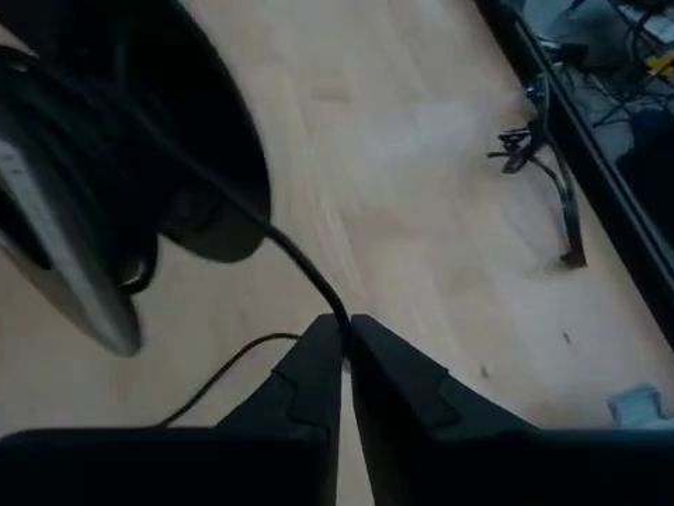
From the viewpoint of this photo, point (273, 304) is 9 inches away.
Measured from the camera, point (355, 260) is 10 inches away.
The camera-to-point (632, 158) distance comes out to 68 inches.
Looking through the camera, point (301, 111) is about 11 inches away.
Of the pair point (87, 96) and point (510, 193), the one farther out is point (510, 193).
